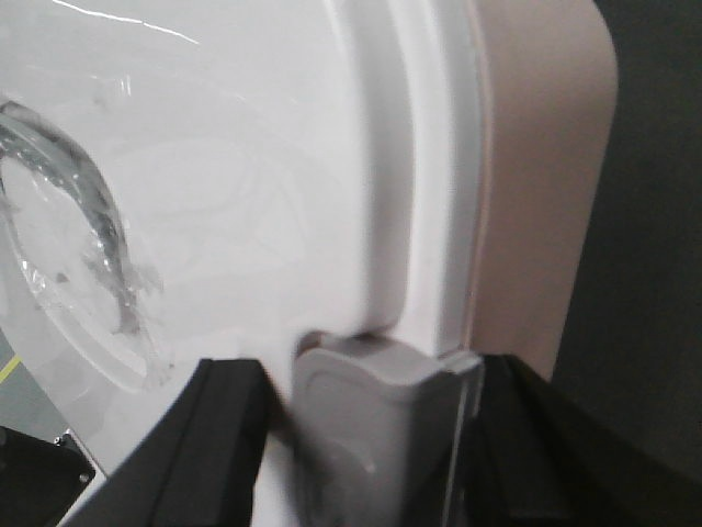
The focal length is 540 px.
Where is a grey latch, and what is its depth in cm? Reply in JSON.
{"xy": [384, 411], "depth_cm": 8.3}
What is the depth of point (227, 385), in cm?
9.6
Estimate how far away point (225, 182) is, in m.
0.105
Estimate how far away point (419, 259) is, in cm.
8.6
